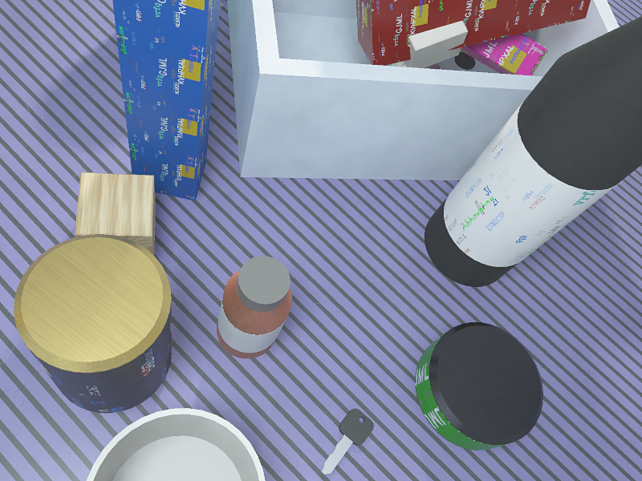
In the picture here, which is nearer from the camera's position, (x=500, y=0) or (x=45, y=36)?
(x=500, y=0)

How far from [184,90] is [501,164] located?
200 millimetres

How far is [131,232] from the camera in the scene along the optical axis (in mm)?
374

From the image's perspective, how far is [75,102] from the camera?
0.47 meters

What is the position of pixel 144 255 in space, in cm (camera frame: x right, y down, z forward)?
(-9.3, 0.8, 30.3)

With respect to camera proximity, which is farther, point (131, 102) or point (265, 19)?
point (265, 19)

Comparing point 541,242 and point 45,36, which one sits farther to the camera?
point 45,36

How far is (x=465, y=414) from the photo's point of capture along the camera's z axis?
0.38 m

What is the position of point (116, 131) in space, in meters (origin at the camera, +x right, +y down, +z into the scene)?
(-0.163, -0.087, 0.461)

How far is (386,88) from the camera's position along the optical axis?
392mm

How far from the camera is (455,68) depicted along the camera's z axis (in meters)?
0.58

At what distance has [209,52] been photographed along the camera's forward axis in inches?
13.01

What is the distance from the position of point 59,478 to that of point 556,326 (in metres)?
0.38

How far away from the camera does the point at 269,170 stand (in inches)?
18.26

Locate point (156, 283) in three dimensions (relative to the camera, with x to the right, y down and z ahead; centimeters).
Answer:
(-8.4, 2.2, 29.7)

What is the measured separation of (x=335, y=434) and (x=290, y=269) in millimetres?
124

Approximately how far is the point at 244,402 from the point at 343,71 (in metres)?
0.23

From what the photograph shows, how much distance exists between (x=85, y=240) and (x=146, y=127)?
10.5 cm

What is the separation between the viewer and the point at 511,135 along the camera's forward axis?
0.36 metres

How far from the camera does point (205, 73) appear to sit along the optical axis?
33.3cm

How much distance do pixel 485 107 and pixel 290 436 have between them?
271 millimetres

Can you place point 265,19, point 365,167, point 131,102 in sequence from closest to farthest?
point 131,102
point 265,19
point 365,167

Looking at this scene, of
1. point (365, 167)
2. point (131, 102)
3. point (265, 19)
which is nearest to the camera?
point (131, 102)
